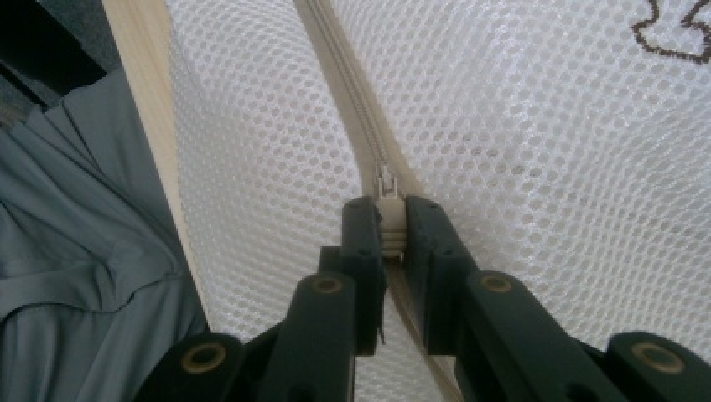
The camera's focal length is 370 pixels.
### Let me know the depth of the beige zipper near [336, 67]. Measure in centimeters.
about 11.6 cm

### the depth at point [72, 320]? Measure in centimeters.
about 20.6 cm

